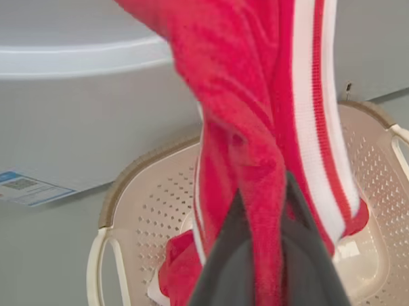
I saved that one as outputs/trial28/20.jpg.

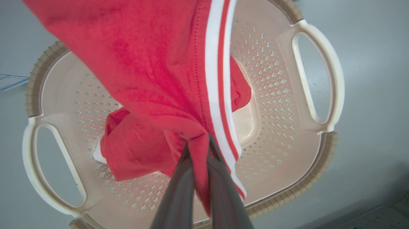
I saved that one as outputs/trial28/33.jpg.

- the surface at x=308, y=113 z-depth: 17.6 cm.
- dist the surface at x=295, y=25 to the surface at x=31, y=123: 27.5 cm.
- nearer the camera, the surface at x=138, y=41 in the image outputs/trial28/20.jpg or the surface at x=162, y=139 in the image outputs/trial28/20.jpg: The surface at x=138, y=41 in the image outputs/trial28/20.jpg.
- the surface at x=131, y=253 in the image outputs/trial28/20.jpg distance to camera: 33.5 cm.
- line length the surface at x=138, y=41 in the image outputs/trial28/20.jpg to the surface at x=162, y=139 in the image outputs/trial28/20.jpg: 13.1 cm.
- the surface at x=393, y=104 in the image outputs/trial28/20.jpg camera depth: 44.2 cm.
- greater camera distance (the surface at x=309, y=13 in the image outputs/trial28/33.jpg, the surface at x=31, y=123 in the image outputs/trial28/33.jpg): The surface at x=309, y=13 in the image outputs/trial28/33.jpg.
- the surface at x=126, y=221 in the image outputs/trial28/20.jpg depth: 33.6 cm.
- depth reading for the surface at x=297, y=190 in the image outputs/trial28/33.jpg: 15.8 cm.
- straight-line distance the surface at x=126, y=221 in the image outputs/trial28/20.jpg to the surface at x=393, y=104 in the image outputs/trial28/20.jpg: 38.8 cm.
